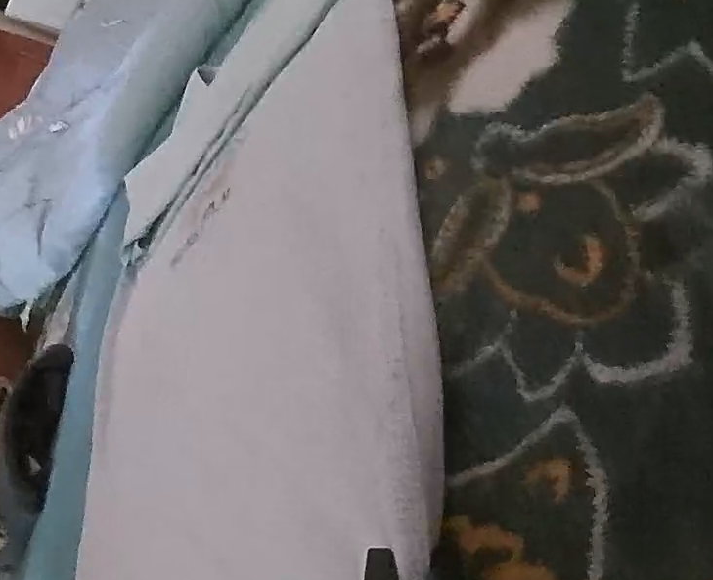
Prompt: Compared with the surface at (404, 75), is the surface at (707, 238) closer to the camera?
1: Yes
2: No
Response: 1: Yes

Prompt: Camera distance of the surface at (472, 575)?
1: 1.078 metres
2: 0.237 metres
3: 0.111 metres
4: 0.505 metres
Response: 3: 0.111 metres

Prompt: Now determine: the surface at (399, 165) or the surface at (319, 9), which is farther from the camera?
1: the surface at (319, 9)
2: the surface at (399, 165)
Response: 1: the surface at (319, 9)

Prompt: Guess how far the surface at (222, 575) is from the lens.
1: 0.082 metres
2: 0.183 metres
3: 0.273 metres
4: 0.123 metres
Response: 2: 0.183 metres

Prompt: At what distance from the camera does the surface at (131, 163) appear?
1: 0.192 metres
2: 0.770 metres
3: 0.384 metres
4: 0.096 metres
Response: 2: 0.770 metres

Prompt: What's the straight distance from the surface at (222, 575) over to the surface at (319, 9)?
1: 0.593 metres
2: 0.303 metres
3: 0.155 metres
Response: 2: 0.303 metres

